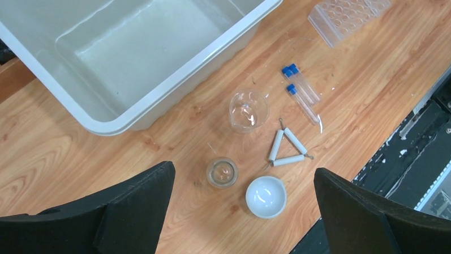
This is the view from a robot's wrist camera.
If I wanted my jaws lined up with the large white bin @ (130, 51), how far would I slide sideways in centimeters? 19.3 to the left
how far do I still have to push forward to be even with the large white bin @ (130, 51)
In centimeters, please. 28.3
